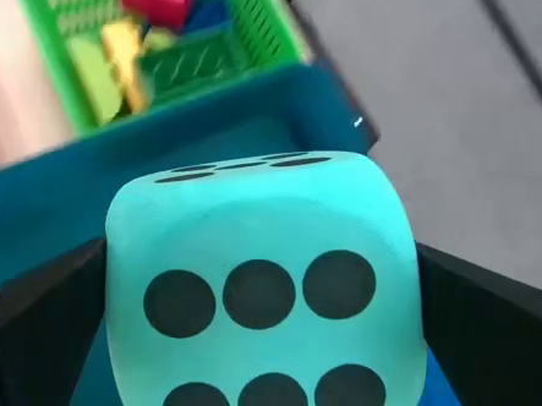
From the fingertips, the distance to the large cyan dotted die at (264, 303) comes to 21mm.
